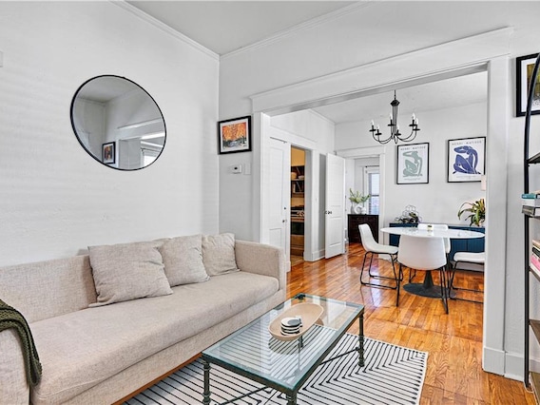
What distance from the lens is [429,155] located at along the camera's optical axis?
5.02 metres

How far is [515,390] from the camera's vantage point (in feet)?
5.49

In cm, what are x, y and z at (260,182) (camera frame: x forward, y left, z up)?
(311, 10, 22)

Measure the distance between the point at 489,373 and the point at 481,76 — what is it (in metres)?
3.58

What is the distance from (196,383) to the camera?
1799mm

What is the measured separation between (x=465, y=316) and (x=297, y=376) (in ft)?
7.76

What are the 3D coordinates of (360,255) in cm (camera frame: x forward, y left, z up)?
(583, -185, -107)

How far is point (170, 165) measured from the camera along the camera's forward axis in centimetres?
289

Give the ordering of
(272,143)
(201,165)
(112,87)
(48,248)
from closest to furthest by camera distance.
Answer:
(48,248) < (112,87) < (201,165) < (272,143)

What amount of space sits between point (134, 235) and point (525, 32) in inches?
127

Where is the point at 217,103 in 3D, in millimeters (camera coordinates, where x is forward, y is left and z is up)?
(3400, 611, 1157)

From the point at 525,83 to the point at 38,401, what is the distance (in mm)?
3024

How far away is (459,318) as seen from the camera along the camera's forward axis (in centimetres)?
270

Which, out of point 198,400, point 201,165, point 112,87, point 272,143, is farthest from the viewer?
point 272,143

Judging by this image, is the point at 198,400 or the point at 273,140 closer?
the point at 198,400

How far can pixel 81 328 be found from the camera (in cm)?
157

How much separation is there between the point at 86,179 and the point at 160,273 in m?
0.93

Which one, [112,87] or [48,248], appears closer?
[48,248]

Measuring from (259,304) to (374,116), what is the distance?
4373 mm

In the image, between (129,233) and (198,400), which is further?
(129,233)

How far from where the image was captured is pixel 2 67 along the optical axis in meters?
1.87

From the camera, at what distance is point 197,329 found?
182 cm

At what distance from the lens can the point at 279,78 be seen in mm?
2947
